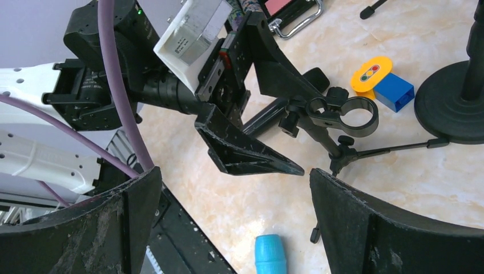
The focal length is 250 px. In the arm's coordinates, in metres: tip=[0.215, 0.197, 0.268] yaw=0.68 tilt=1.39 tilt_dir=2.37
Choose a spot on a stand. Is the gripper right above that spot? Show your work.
Stand: pixel (449, 98)
Spot straight below the gripper: (341, 226)
Gap right in the image ≈ 0.161 m
Gap up in the image ≈ 0.134 m
Image right, in the arm's axes = (cos(yaw), sin(yaw)) = (cos(0.68), sin(0.68)) = (0.778, 0.629)
Image up, in the arm's axes = (-sin(yaw), cos(yaw)) = (-0.629, 0.778)
Move = gap right × image right + gap up × image up = 0.161 × (0.778, 0.629) + 0.134 × (-0.629, 0.778) = (0.041, 0.206) m
Target = tip + move = (0.215, 0.197) + (0.041, 0.206) = (0.256, 0.403) m
Distance to move = √(0.041² + 0.206²) = 0.210 m
Lined up (within 0.02 m)? 0.210 ≥ 0.02, so no
